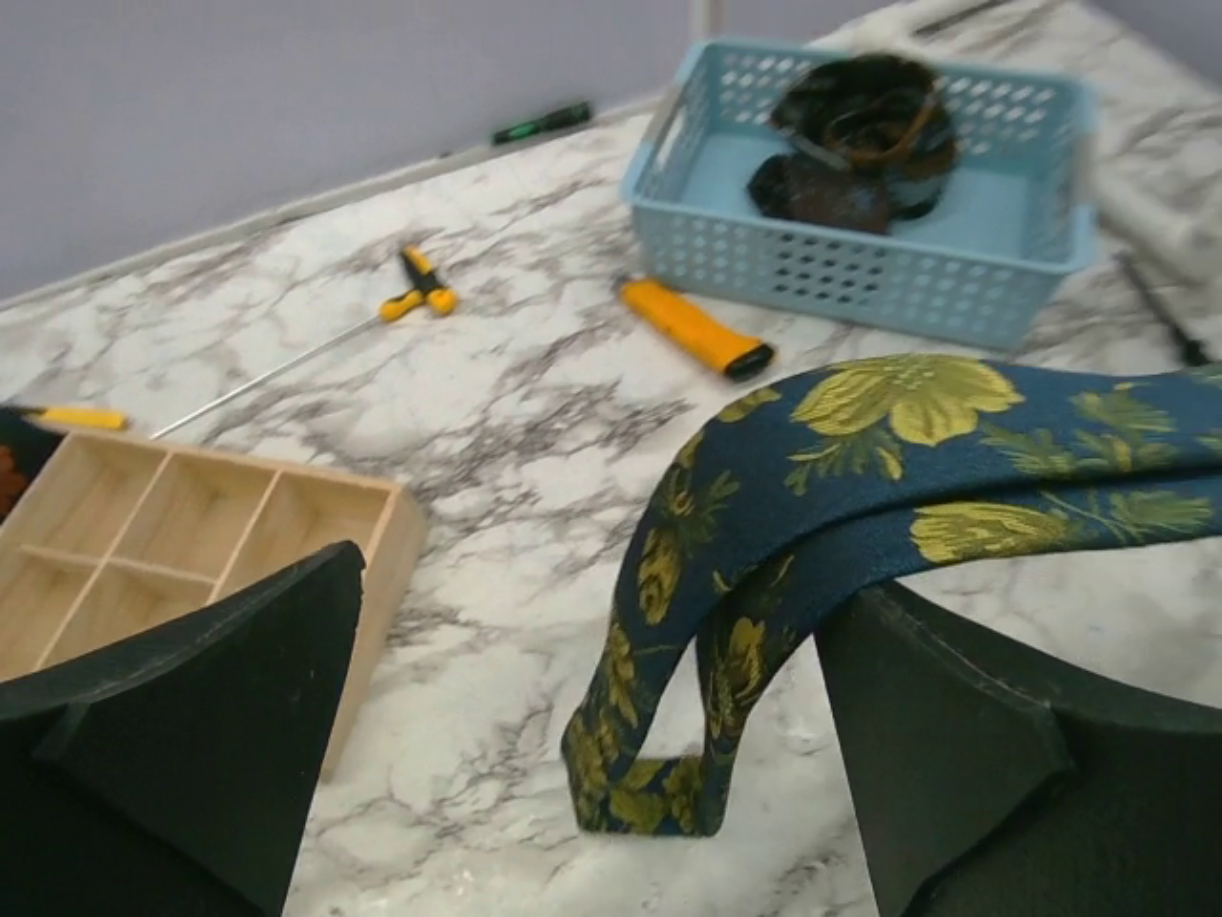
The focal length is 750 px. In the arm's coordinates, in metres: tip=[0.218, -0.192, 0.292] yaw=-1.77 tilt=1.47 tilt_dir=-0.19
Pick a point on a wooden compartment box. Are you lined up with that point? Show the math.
Wooden compartment box: pixel (134, 533)
Where the gripper would land if it went straight down: (631, 801)
Offset right in the picture ≈ -0.289 m
Offset up in the picture ≈ 0.142 m
Picture right, in the arm's axes = (cos(yaw), sin(yaw)) = (cos(-1.77), sin(-1.77)) = (-0.198, -0.980)
Picture up, in the arm's axes = (-sin(yaw), cos(yaw)) = (0.980, -0.198)
Move = offset right · picture right + offset up · picture up = -0.289 · (-0.198, -0.980) + 0.142 · (0.980, -0.198) = (0.196, 0.255) m
Goal = tip + move = (0.218, -0.192) + (0.196, 0.255) = (0.414, 0.063) m
Length of the move = √(0.196² + 0.255²) = 0.322 m
Lined up (within 0.02 m)? 0.322 ≥ 0.02, so no
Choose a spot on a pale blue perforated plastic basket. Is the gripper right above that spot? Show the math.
Pale blue perforated plastic basket: pixel (965, 276)
Where the gripper would land if it went straight down: (631, 801)
Offset right in the picture ≈ 0.213 m
Offset up in the picture ≈ 0.291 m
Picture right, in the arm's axes = (cos(yaw), sin(yaw)) = (cos(-1.77), sin(-1.77)) = (-0.198, -0.980)
Picture up, in the arm's axes = (-sin(yaw), cos(yaw)) = (0.980, -0.198)
Move = offset right · picture right + offset up · picture up = 0.213 · (-0.198, -0.980) + 0.291 · (0.980, -0.198) = (0.243, -0.266) m
Goal = tip + move = (0.218, -0.192) + (0.243, -0.266) = (0.461, -0.458) m
Length of the move = √(0.243² + (-0.266)²) = 0.360 m
Lined up (within 0.02 m)? 0.360 ≥ 0.02, so no
